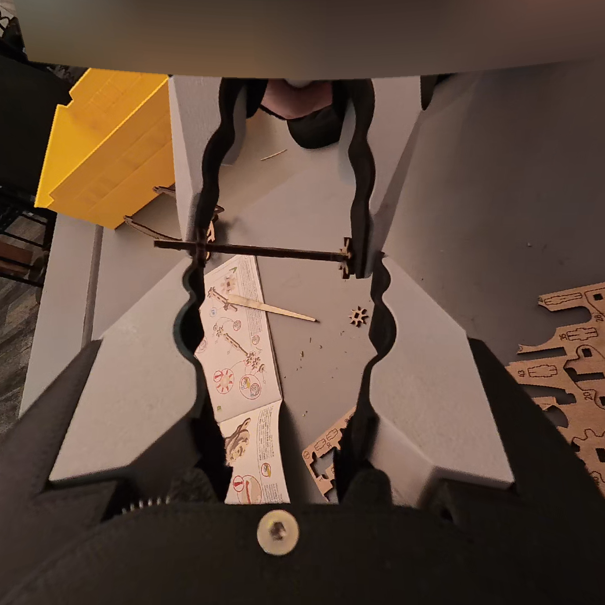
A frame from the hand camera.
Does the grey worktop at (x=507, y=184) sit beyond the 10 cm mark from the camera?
yes
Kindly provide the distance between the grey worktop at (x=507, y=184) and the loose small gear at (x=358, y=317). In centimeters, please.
13.3 cm
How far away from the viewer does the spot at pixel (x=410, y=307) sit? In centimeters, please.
10.2 cm
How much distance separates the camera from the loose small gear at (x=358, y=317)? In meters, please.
0.266 m
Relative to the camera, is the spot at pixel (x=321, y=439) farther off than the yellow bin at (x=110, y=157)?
no
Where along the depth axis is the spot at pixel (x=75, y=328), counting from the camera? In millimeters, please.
503 mm
